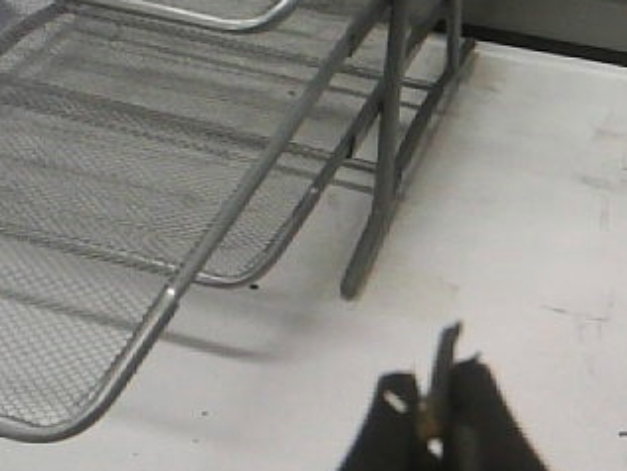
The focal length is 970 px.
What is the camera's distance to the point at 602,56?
2.286 feet

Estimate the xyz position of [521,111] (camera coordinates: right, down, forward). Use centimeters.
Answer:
(13.9, -8.3, 63.9)

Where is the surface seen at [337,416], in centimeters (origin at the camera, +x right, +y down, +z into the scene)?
(1.1, 8.1, 44.3)

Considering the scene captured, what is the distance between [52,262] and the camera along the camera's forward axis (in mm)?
519

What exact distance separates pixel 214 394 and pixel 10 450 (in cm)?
8.5

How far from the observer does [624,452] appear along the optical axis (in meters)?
0.424

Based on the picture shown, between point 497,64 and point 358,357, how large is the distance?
0.306 m

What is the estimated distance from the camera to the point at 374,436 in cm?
9.6

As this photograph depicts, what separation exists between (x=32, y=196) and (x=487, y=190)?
0.256 m

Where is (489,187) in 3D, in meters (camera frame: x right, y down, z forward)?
(0.105, -0.029, 0.576)

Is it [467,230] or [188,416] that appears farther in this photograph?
[467,230]

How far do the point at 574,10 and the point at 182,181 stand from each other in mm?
311

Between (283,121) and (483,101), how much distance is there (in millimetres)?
276

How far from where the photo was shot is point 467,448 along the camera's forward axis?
92mm

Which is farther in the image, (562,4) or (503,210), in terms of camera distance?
(562,4)

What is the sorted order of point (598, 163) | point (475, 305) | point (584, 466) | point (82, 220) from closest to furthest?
point (584, 466), point (475, 305), point (82, 220), point (598, 163)

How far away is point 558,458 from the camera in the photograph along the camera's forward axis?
0.423m

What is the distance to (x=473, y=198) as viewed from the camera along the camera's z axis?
0.567 meters

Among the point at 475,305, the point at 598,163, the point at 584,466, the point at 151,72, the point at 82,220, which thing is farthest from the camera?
the point at 151,72

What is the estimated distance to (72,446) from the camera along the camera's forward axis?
43.1 cm

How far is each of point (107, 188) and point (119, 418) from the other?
0.530ft

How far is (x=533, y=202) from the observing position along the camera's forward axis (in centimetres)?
56.4

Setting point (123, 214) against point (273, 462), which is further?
point (123, 214)
